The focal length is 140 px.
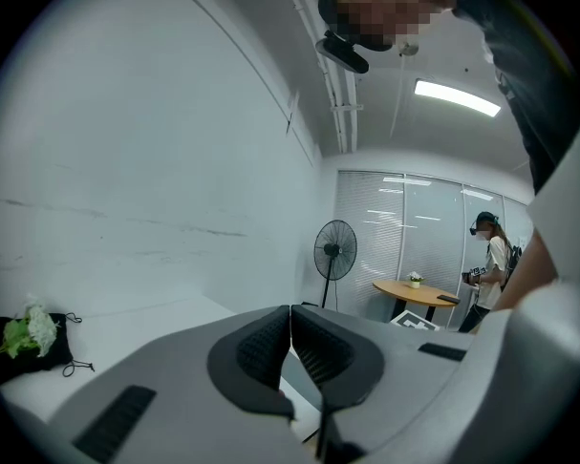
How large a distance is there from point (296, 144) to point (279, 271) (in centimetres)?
134.3

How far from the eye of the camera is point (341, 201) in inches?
92.11

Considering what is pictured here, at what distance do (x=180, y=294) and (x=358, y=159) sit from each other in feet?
9.450

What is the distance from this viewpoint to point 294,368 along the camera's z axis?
28.2 centimetres

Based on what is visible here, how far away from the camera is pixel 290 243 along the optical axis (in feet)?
4.929

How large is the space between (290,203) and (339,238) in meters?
0.945

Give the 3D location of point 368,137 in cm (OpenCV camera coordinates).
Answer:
(143.9, -174.5, 220.8)

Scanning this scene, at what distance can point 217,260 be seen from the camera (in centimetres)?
66.8

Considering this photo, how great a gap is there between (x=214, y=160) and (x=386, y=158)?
104.84 inches

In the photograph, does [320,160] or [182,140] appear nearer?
[182,140]

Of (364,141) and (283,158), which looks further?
(364,141)

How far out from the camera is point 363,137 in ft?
7.356

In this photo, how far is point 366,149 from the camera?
87.31 inches

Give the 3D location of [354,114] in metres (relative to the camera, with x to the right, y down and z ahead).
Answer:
(0.829, -1.518, 1.463)

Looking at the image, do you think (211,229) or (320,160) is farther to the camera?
(320,160)

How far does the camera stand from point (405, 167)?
1931 millimetres

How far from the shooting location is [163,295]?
415mm
